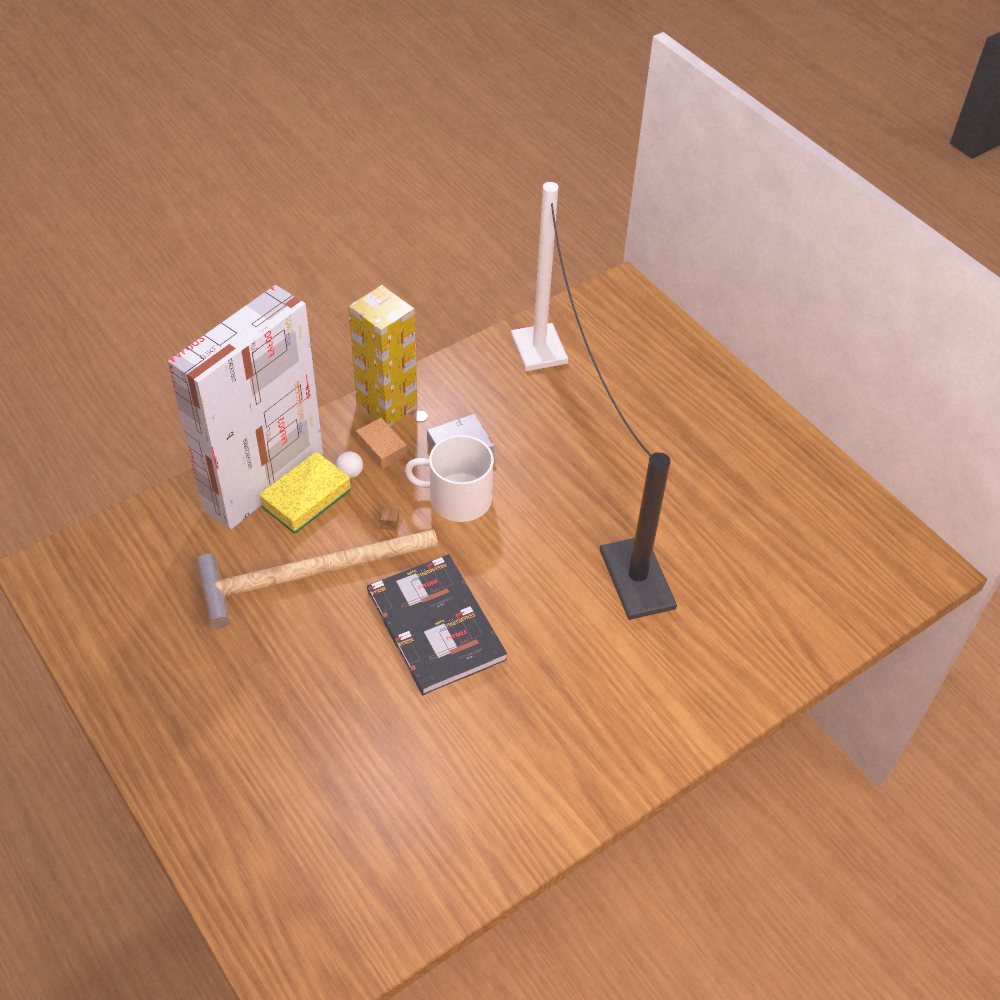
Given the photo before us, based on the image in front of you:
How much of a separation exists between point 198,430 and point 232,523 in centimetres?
19.1

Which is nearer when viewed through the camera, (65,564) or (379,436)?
(65,564)

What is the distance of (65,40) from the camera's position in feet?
12.393

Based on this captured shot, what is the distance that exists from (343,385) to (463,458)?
1.082 m

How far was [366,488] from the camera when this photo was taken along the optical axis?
1.945 meters

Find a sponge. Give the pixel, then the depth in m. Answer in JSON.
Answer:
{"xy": [305, 492], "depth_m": 1.896}

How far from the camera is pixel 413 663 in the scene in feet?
5.707

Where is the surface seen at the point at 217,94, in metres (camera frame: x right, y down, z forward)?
(-0.783, -1.125, 3.635)

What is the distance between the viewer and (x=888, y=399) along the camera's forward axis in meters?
1.878

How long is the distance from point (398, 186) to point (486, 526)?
1.742 m

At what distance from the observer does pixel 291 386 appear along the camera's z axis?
1.820 m

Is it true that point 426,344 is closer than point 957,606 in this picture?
No

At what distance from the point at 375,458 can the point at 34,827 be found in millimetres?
939

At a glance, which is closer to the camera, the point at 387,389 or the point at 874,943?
the point at 387,389

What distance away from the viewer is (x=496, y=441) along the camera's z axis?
79.15 inches

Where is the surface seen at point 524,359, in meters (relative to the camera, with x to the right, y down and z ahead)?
(0.039, -0.225, 2.101)

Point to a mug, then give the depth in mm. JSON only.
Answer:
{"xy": [458, 467], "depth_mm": 1952}

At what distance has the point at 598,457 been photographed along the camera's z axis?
1996 millimetres

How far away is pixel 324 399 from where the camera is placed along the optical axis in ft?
9.608
